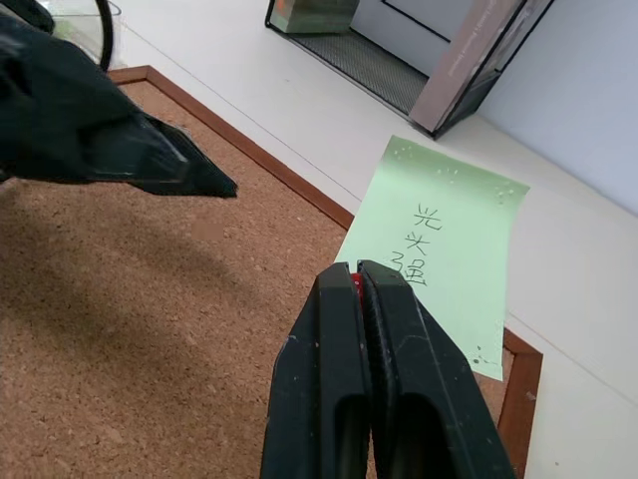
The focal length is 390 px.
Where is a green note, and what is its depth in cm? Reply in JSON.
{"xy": [439, 243], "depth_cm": 12.9}
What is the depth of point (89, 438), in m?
0.145
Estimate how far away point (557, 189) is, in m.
0.521
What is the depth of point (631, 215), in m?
0.561
